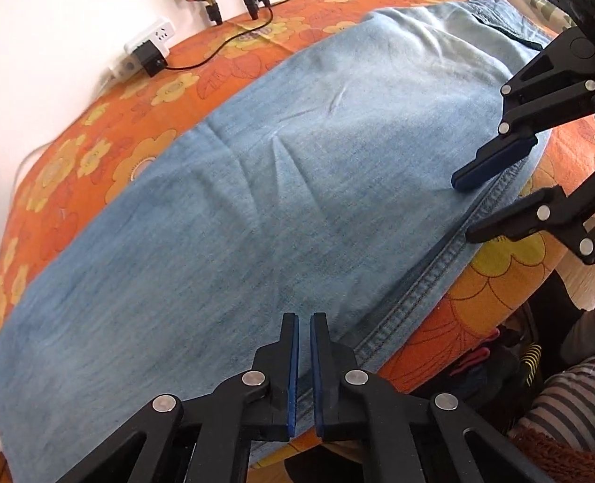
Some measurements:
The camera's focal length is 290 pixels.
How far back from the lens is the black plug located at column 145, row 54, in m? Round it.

0.33 m

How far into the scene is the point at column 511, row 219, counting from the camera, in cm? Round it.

11 cm

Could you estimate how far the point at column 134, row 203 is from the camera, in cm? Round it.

19 cm

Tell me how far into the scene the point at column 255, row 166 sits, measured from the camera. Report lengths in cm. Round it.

18 cm

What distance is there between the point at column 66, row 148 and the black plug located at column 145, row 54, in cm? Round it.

20 cm

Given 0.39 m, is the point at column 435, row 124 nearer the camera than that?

Yes

